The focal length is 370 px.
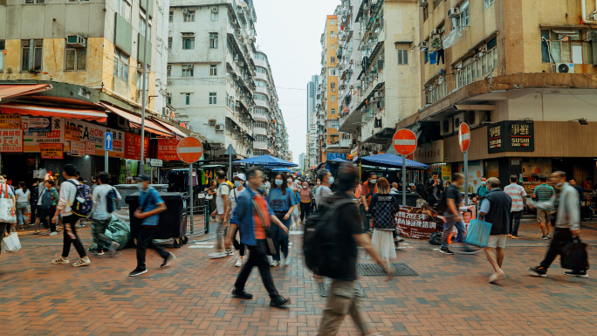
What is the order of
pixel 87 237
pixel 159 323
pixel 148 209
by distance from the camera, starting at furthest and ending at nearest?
pixel 87 237 → pixel 148 209 → pixel 159 323

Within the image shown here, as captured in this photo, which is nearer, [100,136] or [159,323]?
[159,323]

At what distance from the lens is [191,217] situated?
10.9m

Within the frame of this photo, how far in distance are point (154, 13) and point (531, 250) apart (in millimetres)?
22120

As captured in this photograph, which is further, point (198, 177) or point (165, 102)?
point (165, 102)

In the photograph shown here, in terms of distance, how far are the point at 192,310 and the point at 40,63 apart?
16262 millimetres

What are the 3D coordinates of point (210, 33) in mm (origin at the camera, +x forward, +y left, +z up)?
(36688, 8645, 13246)

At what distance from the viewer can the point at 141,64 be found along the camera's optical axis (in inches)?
797

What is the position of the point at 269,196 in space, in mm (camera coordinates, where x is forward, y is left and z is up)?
(7188, 565, -556)

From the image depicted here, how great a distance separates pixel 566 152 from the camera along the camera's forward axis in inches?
553

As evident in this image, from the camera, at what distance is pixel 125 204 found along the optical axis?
35.6 ft

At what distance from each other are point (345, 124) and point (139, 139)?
1041 inches

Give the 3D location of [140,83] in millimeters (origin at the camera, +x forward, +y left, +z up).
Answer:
(20078, 8497, 4566)

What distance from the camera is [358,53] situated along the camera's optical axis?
121ft

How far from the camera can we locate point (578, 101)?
14.3m

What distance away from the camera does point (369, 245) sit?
3090 mm

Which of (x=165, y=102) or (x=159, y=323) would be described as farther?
(x=165, y=102)

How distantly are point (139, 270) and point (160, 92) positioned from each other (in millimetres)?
20496

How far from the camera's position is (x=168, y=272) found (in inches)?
257

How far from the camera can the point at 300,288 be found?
18.5ft

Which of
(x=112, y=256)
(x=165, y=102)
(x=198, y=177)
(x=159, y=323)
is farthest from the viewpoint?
(x=165, y=102)

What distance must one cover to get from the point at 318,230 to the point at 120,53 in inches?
708

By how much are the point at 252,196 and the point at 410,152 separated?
554 centimetres
